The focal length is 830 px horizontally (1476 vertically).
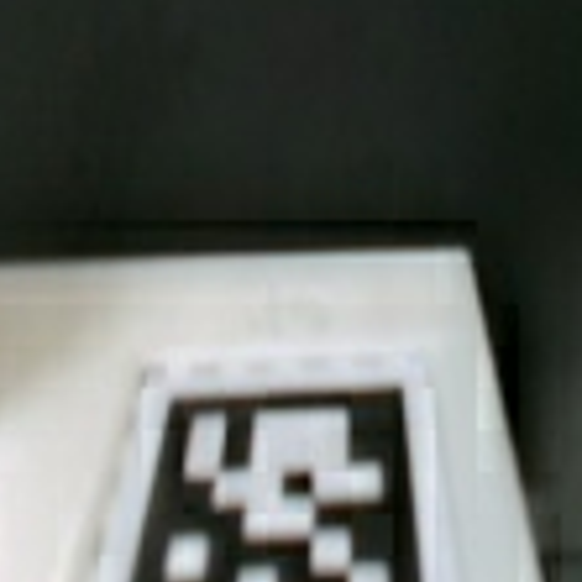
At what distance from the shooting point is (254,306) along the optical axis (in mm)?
80

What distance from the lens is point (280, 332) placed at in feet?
0.254

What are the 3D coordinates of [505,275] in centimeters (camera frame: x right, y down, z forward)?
(2.3, -0.1, 8.7)

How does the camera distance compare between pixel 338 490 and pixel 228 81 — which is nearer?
pixel 338 490

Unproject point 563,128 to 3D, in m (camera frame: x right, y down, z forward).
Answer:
(0.028, -0.009, 0.083)

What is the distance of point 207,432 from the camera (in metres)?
0.070

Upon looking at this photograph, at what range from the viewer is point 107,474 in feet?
0.225

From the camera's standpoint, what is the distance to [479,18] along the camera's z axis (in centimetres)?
8.2

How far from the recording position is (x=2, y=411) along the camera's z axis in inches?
2.94

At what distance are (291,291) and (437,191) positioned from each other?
0.055 feet

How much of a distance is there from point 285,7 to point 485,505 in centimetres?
3.6

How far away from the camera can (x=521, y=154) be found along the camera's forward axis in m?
0.084

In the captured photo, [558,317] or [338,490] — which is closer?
[338,490]

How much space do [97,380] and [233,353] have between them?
0.012 metres

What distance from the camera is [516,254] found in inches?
3.41

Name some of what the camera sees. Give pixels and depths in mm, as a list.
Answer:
- blurred tag (291,516): 64 mm
